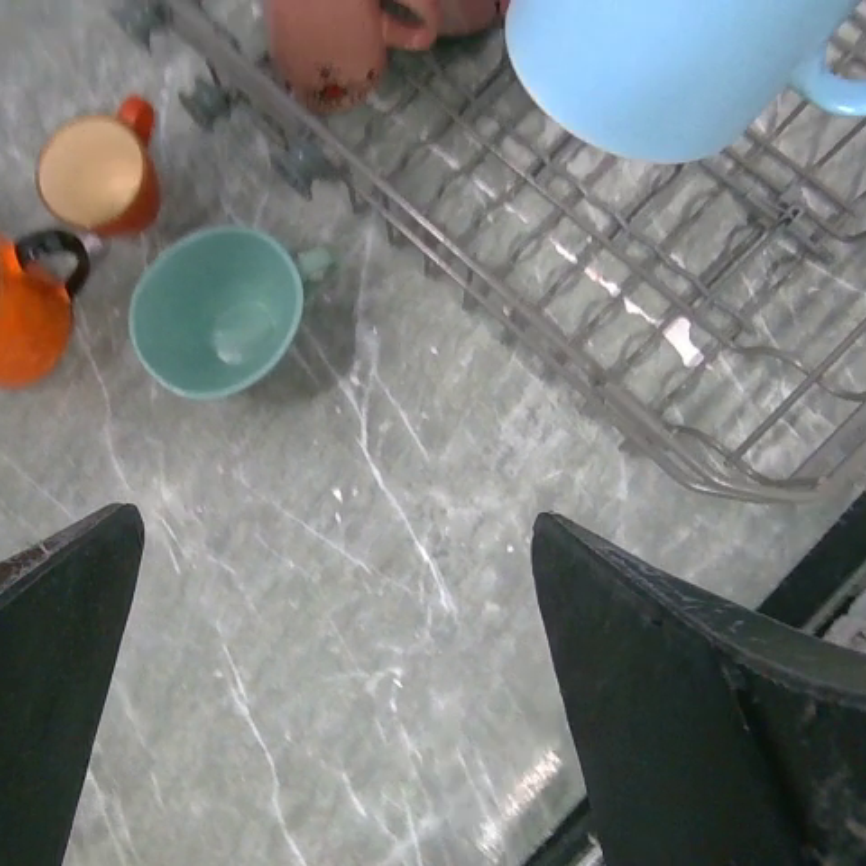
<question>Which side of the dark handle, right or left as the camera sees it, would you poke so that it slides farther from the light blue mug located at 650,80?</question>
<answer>right</answer>
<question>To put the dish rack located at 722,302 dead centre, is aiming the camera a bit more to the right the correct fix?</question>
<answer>yes</answer>
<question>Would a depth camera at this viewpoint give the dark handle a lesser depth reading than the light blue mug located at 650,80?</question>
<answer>no</answer>
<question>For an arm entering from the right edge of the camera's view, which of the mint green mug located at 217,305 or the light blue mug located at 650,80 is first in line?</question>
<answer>the light blue mug</answer>
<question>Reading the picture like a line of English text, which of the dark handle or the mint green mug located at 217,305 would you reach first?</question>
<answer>the dark handle</answer>
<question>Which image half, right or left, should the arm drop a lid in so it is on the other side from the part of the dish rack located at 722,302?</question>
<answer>left</answer>
